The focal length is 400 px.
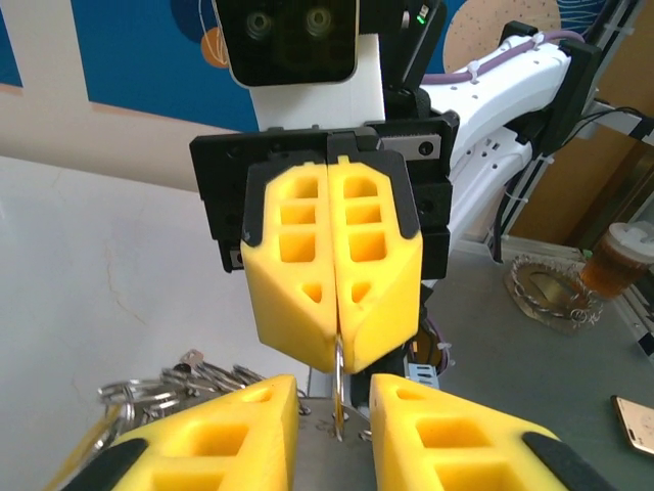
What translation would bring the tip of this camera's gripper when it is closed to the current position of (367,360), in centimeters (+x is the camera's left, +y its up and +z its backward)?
(-0.8, 0.6, -0.8)

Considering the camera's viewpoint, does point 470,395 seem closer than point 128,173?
Yes

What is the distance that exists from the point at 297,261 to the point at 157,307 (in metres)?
0.491

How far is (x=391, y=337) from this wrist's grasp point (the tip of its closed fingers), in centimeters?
2.4

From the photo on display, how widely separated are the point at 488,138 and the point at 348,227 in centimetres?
37.3

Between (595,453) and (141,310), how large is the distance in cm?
61.2

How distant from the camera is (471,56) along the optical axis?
0.623 metres

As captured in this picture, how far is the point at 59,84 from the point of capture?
0.688 metres

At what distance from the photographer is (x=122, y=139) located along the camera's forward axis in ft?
2.443

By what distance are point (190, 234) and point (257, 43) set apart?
587 millimetres

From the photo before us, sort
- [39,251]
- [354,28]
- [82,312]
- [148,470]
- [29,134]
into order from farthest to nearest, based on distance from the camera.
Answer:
1. [29,134]
2. [39,251]
3. [82,312]
4. [354,28]
5. [148,470]

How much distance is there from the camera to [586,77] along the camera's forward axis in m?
0.381

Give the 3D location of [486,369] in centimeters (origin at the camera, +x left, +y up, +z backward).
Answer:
(-22.7, -17.7, -56.9)

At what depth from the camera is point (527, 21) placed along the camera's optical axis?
58.9cm

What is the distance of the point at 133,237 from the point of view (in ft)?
2.103

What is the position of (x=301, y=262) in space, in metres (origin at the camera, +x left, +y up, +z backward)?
(0.007, -0.005, -0.115)

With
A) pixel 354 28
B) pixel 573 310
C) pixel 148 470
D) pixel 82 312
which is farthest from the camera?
pixel 573 310

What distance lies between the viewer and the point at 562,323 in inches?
26.17

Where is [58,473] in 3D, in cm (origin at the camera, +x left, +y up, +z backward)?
(25.5, -21.6, -37.7)

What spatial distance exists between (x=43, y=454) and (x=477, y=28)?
0.759 metres

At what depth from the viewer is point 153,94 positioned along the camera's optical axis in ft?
2.260

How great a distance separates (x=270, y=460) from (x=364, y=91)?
133 millimetres

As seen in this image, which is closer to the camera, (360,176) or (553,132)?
(360,176)

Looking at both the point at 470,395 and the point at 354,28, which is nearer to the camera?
the point at 354,28

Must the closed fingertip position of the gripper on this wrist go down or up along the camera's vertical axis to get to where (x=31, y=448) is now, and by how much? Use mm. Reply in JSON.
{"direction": "down", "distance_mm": 164}

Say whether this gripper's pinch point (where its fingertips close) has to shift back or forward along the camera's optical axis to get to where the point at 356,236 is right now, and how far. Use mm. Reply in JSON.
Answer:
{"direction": "forward", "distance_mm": 19}

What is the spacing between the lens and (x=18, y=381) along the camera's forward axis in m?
0.436
